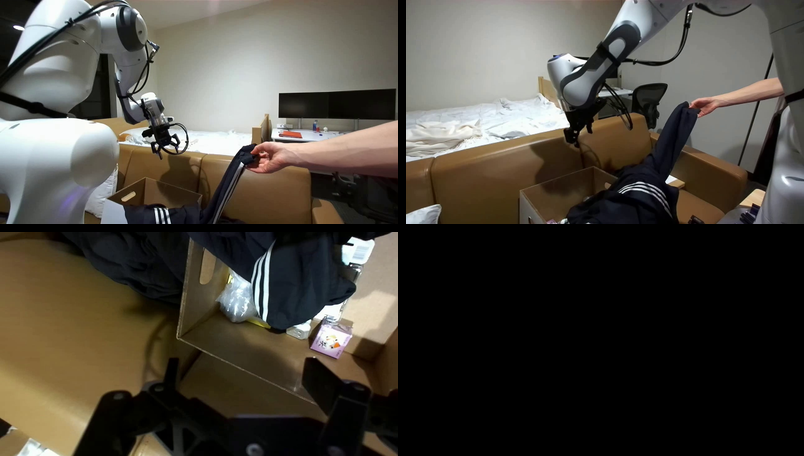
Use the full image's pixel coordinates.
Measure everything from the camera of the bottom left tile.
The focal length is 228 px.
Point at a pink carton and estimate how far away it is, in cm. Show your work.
Location: (331, 340)
Edges: (324, 354), (339, 322)
Apparent size = √((339 − 324)² + (354 − 322)²) = 35 px
Real size ≈ 7.7 cm
Depth = focal length × real size ÷ apparent size = 228 × 7.7 ÷ 35 = 50.2 cm
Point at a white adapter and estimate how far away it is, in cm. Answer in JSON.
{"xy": [299, 330], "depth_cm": 54.2}
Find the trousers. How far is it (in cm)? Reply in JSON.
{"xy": [298, 284], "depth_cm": 38.2}
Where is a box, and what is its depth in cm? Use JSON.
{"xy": [248, 351], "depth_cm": 46.6}
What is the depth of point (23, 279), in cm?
49.1
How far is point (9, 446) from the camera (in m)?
0.550
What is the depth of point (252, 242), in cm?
38.2
